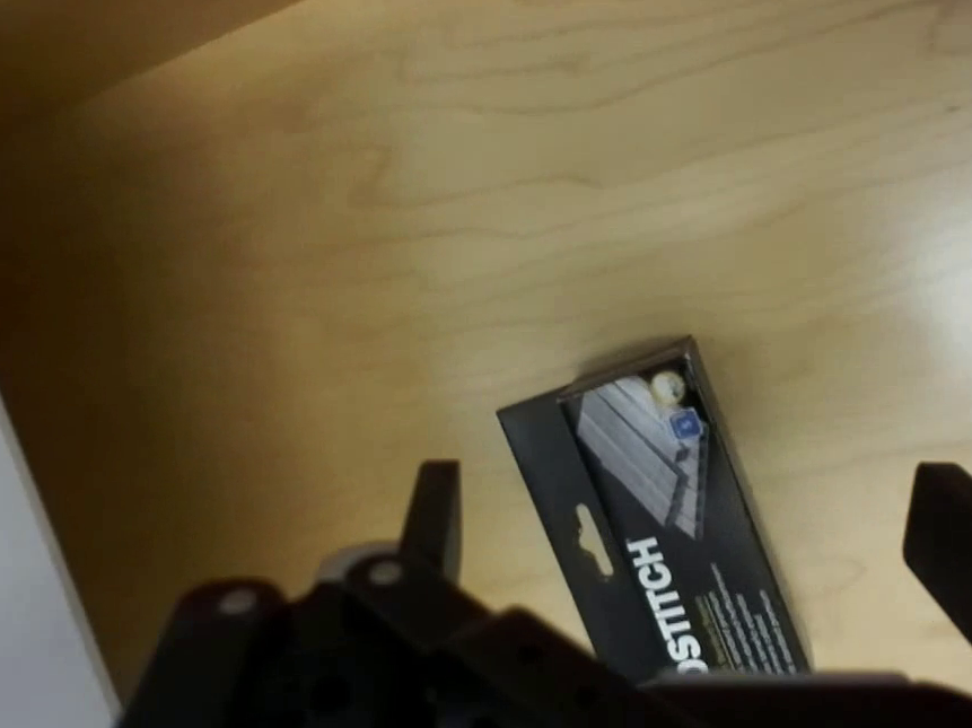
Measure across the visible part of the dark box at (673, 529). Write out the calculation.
Real span ≈ 6.9 cm
Opposite edges: (562, 570), (750, 502)
Span in pixels = √((750 - 562)² + (570 - 502)²) = 200 px
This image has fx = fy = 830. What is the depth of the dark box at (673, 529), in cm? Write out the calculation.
Depth = focal length · real span / span in pixels = 830 · 6.9 / 200 = 28.6 cm
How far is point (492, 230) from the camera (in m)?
0.269
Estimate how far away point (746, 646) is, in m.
0.265
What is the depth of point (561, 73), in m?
0.253
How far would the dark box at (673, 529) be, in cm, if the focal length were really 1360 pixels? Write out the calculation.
Depth = focal length · real span / span in pixels = 1360 · 6.9 / 200 = 46.9 cm
